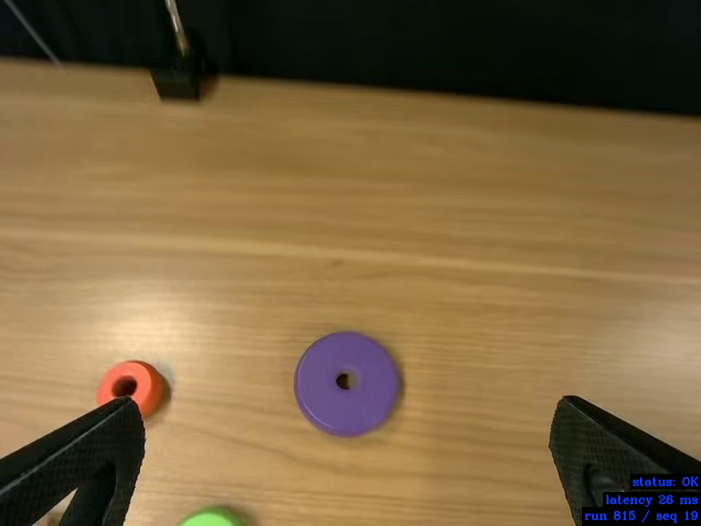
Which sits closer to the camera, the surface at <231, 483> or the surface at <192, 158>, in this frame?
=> The surface at <231, 483>.
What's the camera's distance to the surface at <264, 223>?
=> About 40.5cm.
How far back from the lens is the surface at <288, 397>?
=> About 32.4cm.
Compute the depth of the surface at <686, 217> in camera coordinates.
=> About 43.3cm.
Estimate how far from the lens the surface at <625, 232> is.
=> About 41.9cm.
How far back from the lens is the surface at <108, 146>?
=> About 44.5cm.
